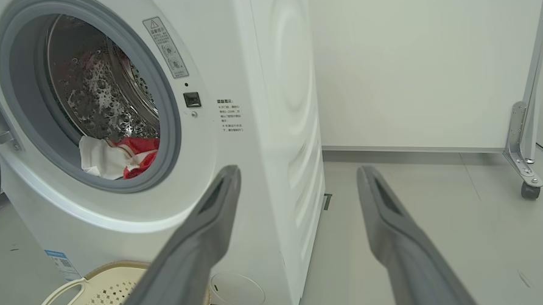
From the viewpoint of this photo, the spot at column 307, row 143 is 28 inches away.
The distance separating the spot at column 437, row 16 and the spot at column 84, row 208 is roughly 38 inches.
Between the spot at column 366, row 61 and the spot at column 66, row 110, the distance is 30 inches.
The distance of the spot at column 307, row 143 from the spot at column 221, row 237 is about 25 inches.
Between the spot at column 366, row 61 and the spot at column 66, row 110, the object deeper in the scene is the spot at column 366, row 61.
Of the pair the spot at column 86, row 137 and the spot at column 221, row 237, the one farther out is the spot at column 86, row 137.
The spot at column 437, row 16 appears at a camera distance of 32 inches.
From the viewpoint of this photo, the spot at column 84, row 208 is 24 inches away.
